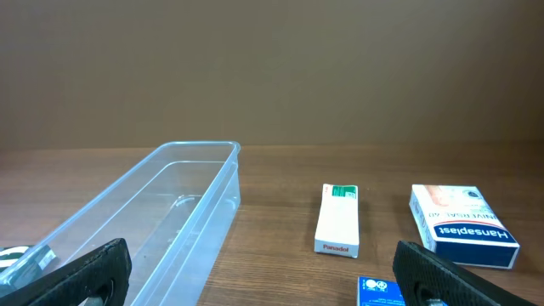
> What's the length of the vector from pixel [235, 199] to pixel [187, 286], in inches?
I get 6.4 inches.
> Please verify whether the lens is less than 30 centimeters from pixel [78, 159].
No.
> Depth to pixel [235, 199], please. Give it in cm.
Its depth is about 41.9 centimeters.
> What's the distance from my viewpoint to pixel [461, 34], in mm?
Close to 492 millimeters.
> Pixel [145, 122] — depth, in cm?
Roughly 67.6 centimeters from the viewpoint.
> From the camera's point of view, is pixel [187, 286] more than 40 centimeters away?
No.
